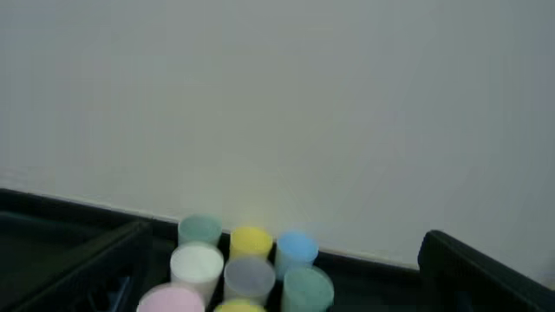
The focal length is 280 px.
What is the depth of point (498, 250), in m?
0.561
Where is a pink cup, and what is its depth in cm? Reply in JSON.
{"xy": [170, 297], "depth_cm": 34.2}
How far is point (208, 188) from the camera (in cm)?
51.7
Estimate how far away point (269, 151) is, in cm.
49.1
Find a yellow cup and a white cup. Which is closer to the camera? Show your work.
Yellow cup: at (251, 238), depth ~ 49.3 cm
White cup: at (197, 259), depth ~ 42.1 cm
Comparison: 42.1 < 49.3
Closer to the camera: white cup
